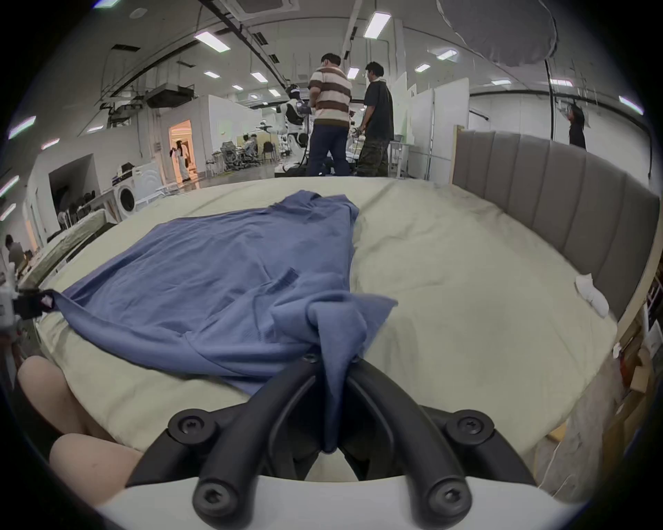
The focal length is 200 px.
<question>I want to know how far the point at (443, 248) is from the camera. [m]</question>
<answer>roughly 0.343 m</answer>
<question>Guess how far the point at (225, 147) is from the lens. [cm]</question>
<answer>roughly 496.4 cm</answer>
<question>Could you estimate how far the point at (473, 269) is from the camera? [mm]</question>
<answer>roughly 288 mm</answer>
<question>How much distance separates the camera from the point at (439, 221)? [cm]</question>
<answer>roughly 45.5 cm</answer>
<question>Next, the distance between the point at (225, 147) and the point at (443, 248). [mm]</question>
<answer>roughly 6973 mm</answer>
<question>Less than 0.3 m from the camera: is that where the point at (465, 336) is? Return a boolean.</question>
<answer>true</answer>
